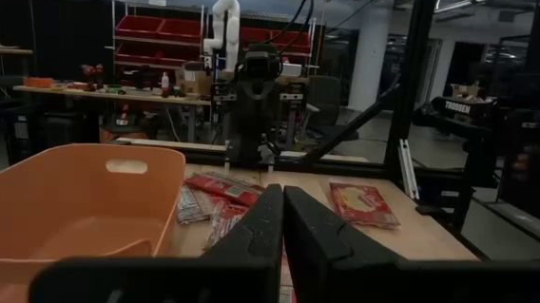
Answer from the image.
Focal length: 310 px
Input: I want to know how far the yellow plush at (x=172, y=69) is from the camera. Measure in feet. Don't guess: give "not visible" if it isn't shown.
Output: not visible
Input: I'm wondering how far the basket wall at (x=57, y=201) is from the surface at (x=362, y=170). Measure in feet. Don't guess: give "not visible" if it isn't shown.
Output: 2.2
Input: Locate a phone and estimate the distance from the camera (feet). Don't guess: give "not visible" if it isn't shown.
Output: not visible
Input: Which is nearer to the camera, would you say: the surface at (x=4, y=198) or the surface at (x=42, y=99)?
Output: surface at (x=4, y=198)
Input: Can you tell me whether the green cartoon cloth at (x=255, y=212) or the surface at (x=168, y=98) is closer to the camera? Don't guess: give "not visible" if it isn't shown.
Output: not visible
